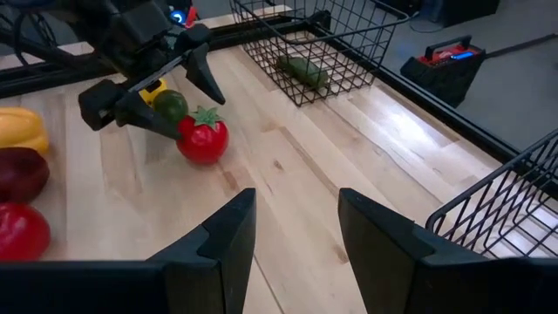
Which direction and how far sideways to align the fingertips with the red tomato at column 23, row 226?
10 inches to the left, more or less.
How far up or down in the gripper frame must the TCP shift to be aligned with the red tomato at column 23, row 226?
I'd say 4 inches down.
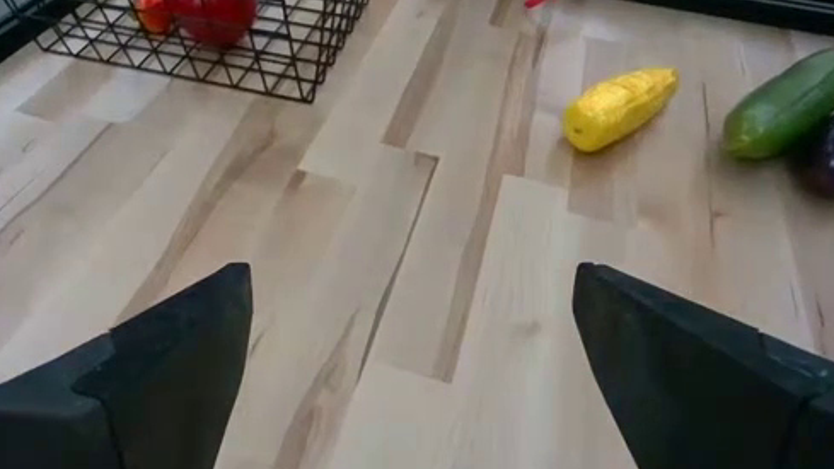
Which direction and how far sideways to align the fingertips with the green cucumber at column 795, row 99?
11 inches to the right, more or less.
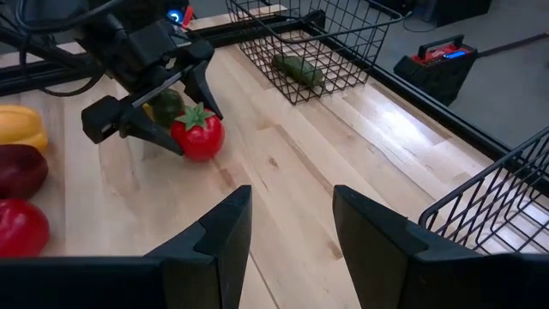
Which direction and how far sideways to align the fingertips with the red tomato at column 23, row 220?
10 inches to the left, more or less.
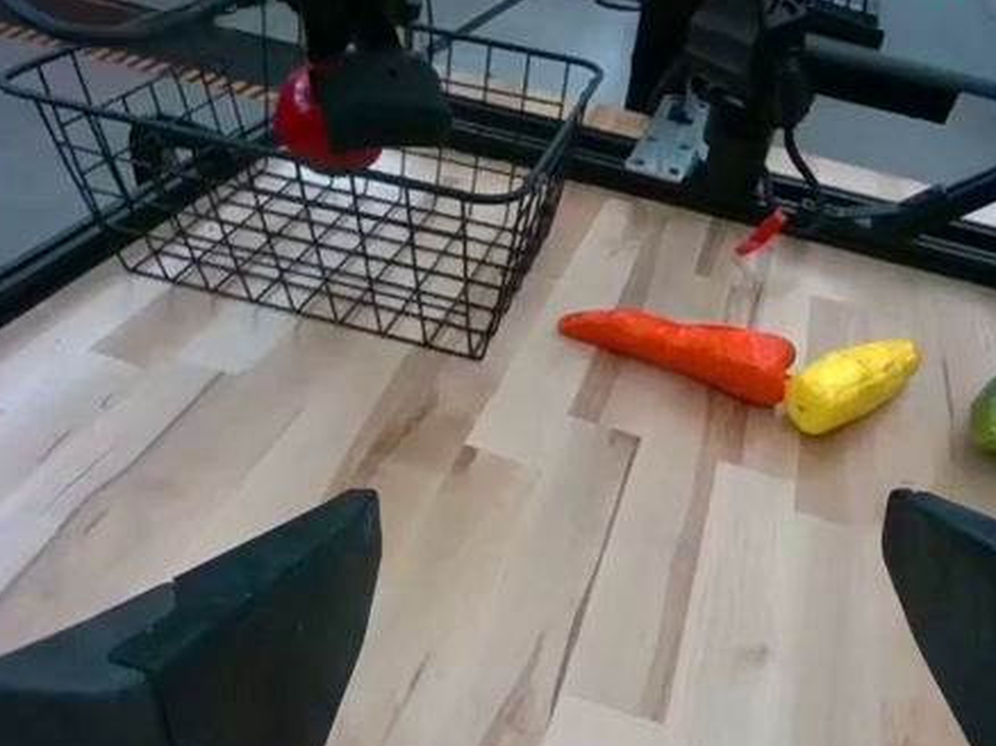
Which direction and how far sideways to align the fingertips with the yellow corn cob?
6 inches to the right, more or less.
